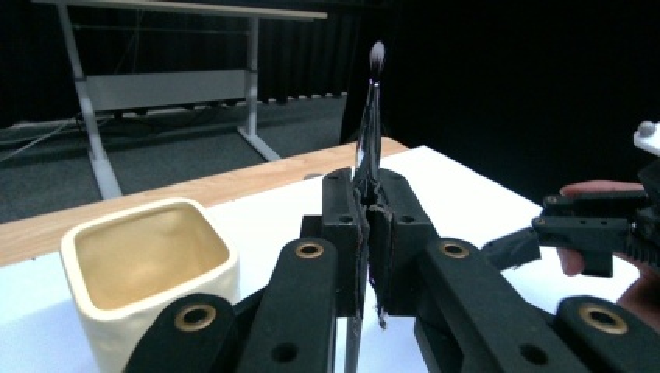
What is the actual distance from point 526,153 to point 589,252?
91.9 cm

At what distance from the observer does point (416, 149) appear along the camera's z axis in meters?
0.636

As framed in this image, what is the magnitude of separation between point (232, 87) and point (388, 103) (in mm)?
787

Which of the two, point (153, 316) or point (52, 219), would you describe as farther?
point (52, 219)

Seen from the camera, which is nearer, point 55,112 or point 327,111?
point 55,112

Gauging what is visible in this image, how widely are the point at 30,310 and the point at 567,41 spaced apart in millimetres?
1146

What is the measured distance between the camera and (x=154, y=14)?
1.641 metres

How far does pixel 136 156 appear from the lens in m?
1.598

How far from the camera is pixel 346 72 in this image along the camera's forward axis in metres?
2.655

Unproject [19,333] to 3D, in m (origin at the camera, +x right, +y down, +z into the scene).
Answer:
(-0.234, 0.111, 0.254)

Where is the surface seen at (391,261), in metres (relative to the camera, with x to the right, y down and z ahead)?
(0.015, 0.018, 0.080)

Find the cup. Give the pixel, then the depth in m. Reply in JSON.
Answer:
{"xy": [147, 269], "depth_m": 0.247}

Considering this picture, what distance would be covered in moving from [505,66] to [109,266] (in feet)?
3.700

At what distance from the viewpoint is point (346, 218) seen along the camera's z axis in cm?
8.2

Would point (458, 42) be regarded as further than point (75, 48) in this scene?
No

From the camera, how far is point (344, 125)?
1.616 metres

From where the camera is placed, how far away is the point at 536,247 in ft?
0.728

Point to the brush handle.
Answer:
(369,131)

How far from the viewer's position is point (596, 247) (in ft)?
0.665
